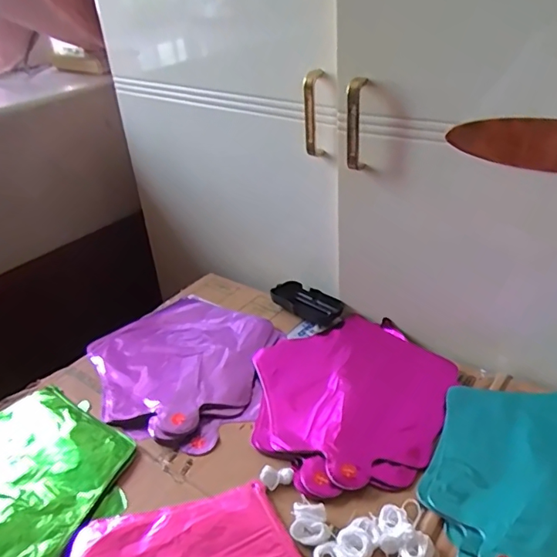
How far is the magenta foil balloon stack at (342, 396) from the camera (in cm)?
60.0
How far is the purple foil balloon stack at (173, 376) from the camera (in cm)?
66.9
